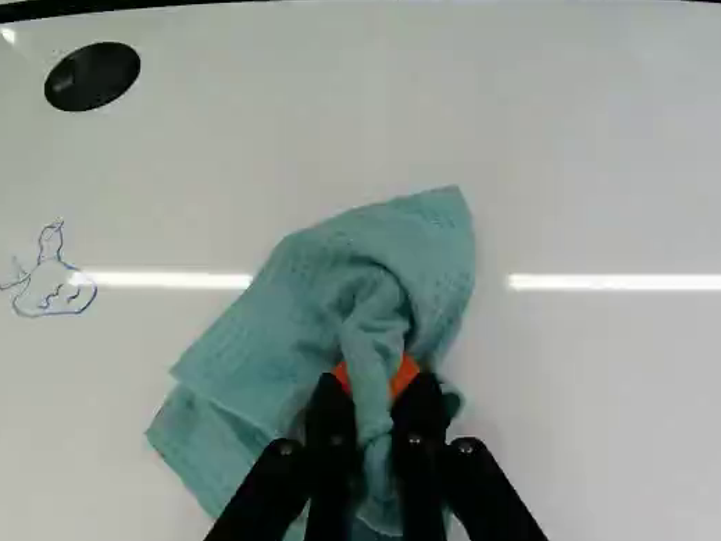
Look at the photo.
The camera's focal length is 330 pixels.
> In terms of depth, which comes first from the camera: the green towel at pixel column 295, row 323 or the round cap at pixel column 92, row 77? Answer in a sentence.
Looking at the green towel at pixel column 295, row 323 and the round cap at pixel column 92, row 77, what sits nearer the lens is the green towel.
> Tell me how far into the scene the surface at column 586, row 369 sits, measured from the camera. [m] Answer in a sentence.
The range from the camera to the surface at column 586, row 369 is 0.196 m.
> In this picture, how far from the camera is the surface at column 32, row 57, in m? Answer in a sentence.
In camera coordinates, the surface at column 32, row 57 has a depth of 0.348 m.
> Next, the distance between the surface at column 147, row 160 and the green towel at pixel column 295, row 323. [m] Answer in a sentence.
The actual distance between the surface at column 147, row 160 and the green towel at pixel column 295, row 323 is close to 0.203 m.
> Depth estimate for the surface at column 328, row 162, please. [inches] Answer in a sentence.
In this image, the depth of the surface at column 328, row 162 is roughly 10.8 in.
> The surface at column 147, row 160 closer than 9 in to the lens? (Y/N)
N
